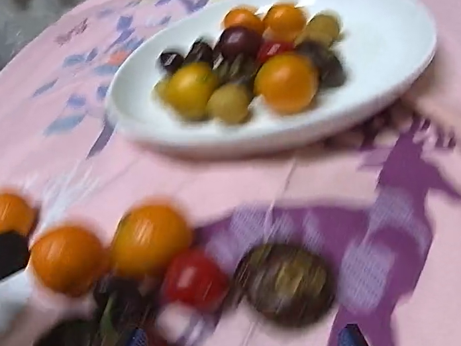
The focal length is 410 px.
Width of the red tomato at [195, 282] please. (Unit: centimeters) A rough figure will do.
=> Around 3 centimeters, I'd say.
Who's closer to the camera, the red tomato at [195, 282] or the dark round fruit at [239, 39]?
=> Looks like the red tomato.
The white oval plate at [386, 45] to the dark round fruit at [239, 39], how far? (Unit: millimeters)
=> 113 millimeters
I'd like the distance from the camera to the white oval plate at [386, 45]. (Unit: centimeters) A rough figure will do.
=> Around 28 centimeters.
